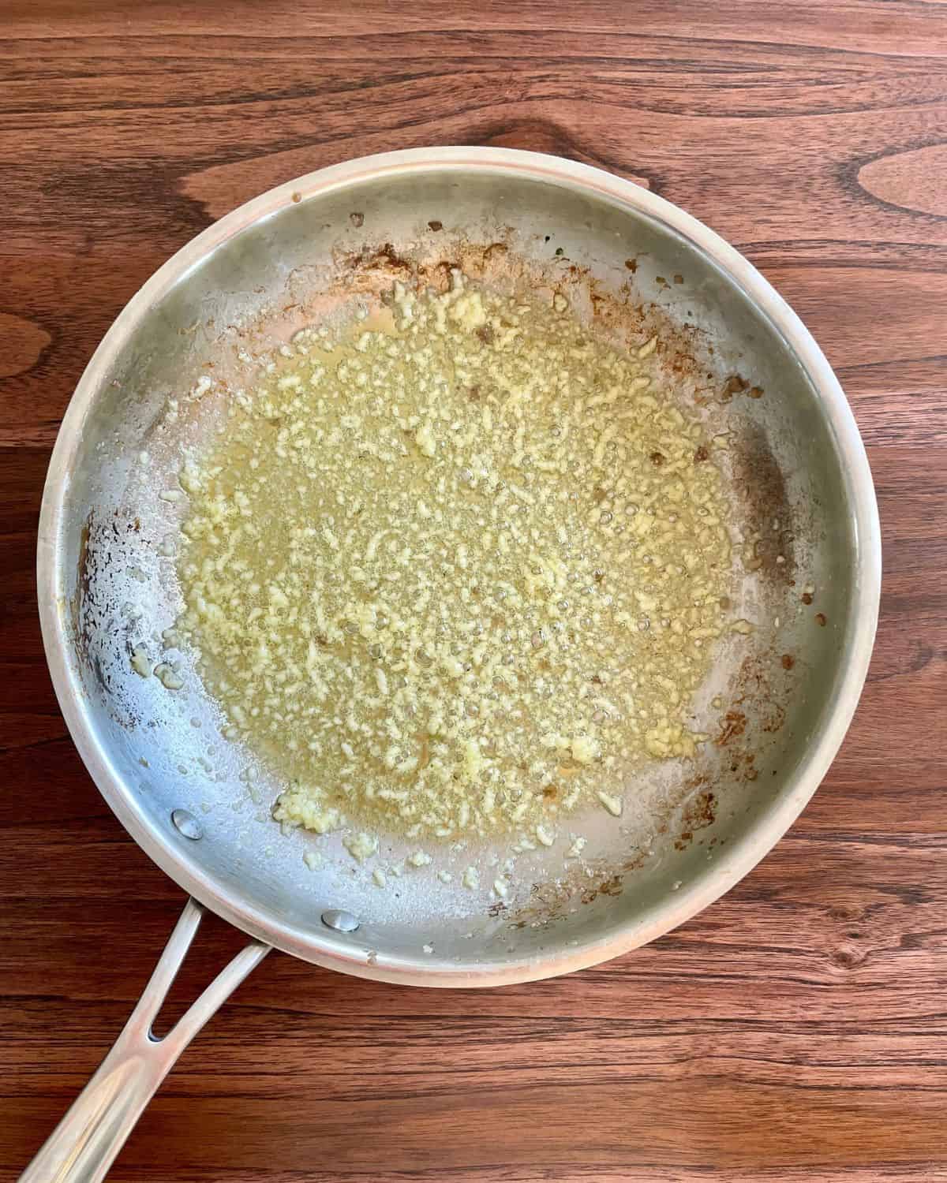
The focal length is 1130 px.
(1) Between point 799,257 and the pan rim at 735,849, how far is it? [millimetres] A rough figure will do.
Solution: 213 mm
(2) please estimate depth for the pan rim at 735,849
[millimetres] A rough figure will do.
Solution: 370 mm
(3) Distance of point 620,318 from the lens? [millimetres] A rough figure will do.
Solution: 422 mm
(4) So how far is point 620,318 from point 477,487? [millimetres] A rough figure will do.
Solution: 83 mm
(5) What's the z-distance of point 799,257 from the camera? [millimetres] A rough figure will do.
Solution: 411 mm
